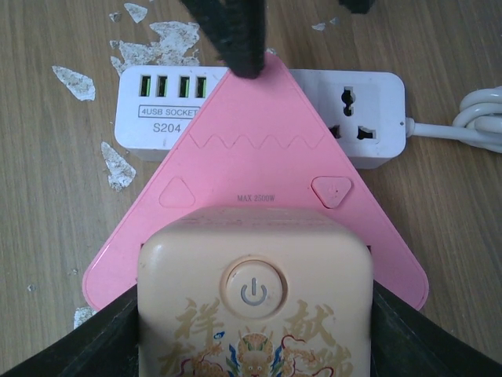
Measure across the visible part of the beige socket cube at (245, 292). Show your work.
True size ~ 5.7 cm
Endpoints: (138, 292), (372, 292)
Size in pixels = 372 - 138 = 234 px
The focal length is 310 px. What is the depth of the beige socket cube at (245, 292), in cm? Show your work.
Distance from the camera = focal length * true size / size in pixels = 310 * 5.7 / 234 = 7.6 cm
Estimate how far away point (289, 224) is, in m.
0.084
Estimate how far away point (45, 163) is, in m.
0.197
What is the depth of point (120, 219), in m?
0.191
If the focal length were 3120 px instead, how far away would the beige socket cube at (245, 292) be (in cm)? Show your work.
Distance from the camera = focal length * true size / size in pixels = 3120 * 5.7 / 234 = 76.0 cm
